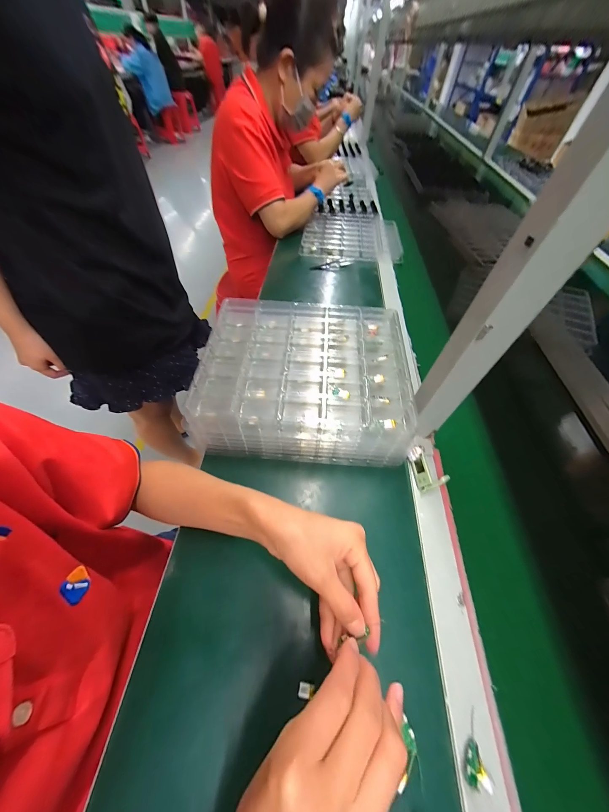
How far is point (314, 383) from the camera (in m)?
0.386
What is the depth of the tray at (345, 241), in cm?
85.4
